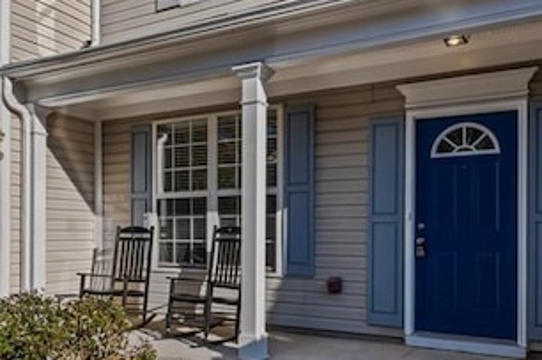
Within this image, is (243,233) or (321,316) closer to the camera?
(243,233)

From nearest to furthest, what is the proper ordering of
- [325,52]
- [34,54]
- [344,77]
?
1. [325,52]
2. [344,77]
3. [34,54]

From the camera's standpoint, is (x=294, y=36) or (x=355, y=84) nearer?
(x=294, y=36)

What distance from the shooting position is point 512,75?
3.91m

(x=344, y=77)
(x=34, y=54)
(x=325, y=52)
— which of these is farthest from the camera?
(x=34, y=54)

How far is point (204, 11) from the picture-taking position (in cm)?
542

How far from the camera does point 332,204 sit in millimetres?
4663

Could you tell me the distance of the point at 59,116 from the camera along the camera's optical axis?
560cm

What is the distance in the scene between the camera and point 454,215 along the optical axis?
4095mm

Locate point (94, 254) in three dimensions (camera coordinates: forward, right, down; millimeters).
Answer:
(5904, -2051, 888)

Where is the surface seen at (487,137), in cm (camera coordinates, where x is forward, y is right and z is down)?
(404, 174, -33)

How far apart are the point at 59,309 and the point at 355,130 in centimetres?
285

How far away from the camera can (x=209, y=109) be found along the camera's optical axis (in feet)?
17.7

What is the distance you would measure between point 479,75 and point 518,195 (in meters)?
1.00

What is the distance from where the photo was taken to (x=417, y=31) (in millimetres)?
3325

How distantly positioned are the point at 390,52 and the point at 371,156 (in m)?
1.14

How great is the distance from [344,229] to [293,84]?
138 centimetres

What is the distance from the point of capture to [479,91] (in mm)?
4055

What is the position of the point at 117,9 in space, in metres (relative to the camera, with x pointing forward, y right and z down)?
(5.96, -1.71, -1.88)

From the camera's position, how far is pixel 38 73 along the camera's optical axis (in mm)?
4862

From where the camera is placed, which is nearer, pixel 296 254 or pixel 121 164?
pixel 296 254

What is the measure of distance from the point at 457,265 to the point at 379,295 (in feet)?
2.36

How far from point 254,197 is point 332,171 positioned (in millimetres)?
1202
